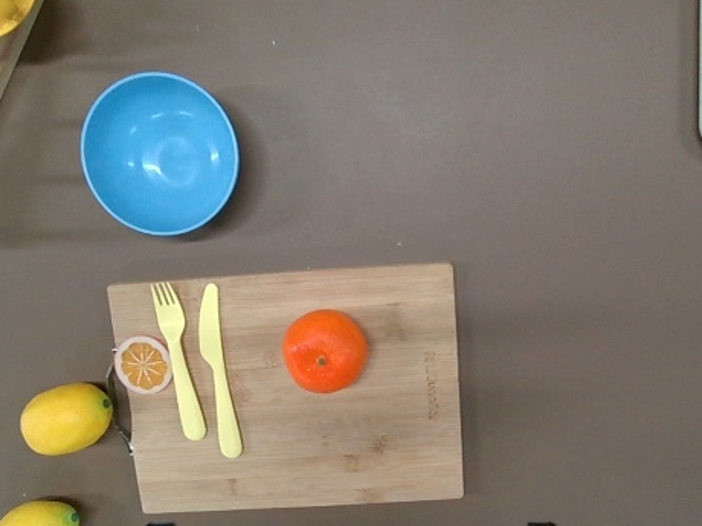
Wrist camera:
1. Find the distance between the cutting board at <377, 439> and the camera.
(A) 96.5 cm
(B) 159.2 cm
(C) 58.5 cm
(C)
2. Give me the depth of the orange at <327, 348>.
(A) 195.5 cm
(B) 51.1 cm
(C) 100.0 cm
(B)
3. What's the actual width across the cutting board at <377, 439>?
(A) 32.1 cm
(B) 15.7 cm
(A)
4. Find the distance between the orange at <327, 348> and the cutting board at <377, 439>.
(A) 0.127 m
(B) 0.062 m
(A)
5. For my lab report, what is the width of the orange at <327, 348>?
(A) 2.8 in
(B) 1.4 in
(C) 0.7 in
(A)
